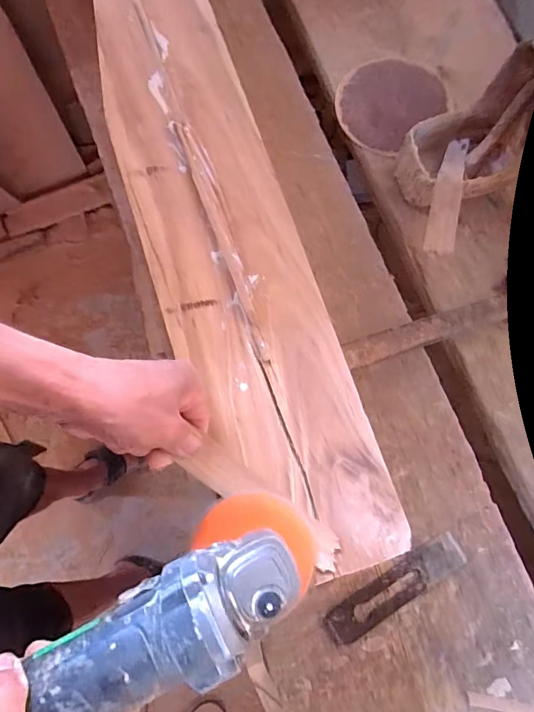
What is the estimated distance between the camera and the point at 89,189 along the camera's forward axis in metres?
1.37

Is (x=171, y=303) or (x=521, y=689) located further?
(x=521, y=689)

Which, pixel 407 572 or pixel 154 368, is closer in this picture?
pixel 154 368

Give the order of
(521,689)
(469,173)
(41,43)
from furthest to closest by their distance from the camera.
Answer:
(41,43) → (469,173) → (521,689)

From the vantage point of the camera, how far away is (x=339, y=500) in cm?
37.6

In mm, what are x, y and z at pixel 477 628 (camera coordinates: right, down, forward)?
(233, 302, 491)

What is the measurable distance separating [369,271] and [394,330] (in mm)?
124

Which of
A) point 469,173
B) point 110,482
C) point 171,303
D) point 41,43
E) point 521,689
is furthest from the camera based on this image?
point 41,43

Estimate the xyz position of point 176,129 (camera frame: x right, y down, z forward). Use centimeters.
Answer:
(-9.7, -24.4, 47.8)

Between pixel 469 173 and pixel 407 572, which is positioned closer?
pixel 407 572

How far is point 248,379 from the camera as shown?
40.3 centimetres

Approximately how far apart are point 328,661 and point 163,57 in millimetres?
695

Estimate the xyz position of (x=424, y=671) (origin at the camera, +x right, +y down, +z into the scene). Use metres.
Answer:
(0.171, 0.343, 0.482)

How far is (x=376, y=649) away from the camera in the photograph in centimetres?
48.6

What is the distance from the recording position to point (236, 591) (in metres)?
0.28

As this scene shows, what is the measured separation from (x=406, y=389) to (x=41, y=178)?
1.36 meters

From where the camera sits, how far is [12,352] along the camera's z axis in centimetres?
26.9

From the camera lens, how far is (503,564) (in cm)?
50.4

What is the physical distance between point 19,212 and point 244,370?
4.118 feet

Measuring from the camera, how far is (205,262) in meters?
0.43

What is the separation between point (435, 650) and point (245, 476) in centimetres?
32.6

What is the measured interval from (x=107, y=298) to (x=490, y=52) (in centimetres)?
110.3

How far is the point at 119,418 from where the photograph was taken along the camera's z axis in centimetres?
29.1
